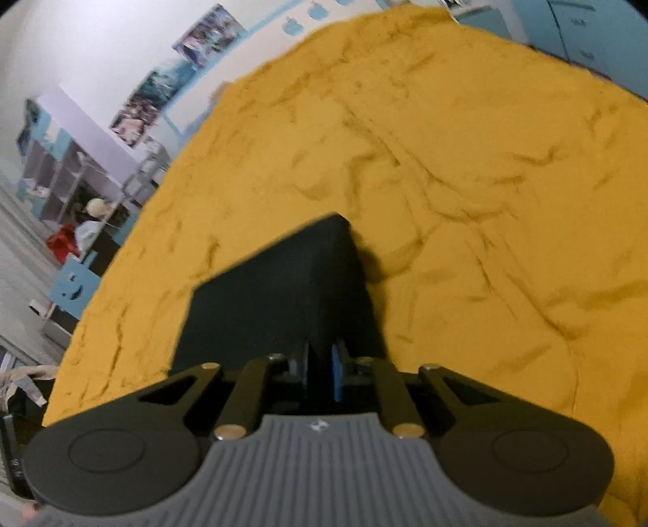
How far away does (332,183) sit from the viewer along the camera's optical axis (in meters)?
0.369

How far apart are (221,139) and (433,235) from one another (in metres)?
1.236

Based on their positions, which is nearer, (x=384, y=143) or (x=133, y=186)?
(x=384, y=143)

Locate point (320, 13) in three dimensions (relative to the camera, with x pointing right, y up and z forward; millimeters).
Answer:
(3, 1472, 1276)

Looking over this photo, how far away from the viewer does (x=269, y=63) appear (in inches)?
49.74

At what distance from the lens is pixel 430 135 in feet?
1.072

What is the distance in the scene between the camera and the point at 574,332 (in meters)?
0.119

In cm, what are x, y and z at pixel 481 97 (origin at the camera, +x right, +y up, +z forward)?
(21.5, 23.3, 31.5)

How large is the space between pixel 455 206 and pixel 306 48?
1322 mm

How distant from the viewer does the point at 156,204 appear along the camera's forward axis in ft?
3.784

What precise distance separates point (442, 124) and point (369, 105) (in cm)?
23.2

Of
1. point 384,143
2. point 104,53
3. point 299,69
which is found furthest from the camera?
point 104,53

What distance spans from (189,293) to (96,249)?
2.334 meters

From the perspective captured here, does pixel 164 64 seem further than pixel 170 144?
No

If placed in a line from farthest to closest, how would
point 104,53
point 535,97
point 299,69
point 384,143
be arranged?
point 104,53, point 299,69, point 384,143, point 535,97

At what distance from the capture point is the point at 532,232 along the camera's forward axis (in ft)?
0.570

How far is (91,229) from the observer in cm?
210.3

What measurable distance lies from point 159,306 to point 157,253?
32.0cm

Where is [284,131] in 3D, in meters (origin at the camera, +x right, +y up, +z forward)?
(-0.094, 0.375, 0.752)

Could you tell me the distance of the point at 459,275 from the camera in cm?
19.6

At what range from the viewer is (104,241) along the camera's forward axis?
2.119 metres

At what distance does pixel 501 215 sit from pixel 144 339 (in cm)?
57.6
